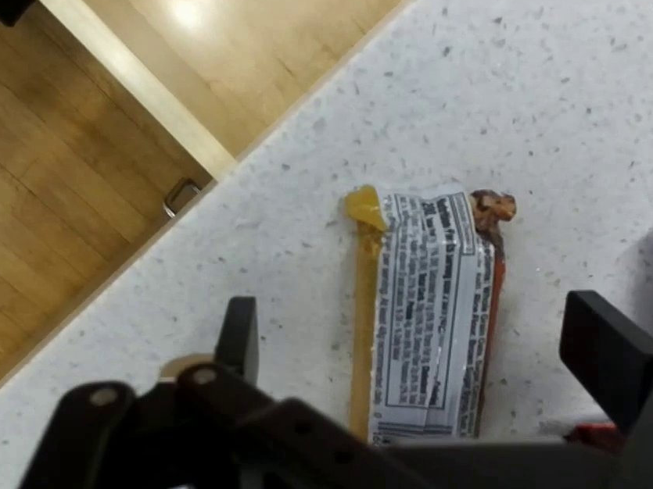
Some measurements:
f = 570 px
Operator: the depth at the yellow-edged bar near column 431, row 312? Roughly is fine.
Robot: 0.17 metres.
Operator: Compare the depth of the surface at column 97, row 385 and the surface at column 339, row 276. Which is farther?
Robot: The surface at column 339, row 276.
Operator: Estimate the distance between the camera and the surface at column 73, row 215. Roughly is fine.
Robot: 1.04 metres.
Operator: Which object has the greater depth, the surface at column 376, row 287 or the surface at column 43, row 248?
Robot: The surface at column 43, row 248.
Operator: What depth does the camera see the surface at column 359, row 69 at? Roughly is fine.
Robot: 0.17 metres.
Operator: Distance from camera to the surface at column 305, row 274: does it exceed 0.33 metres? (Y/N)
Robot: N.
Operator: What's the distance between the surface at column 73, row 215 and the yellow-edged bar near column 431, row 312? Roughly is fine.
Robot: 1.01 metres.
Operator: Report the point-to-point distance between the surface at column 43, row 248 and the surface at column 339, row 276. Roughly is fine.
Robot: 1.02 metres.
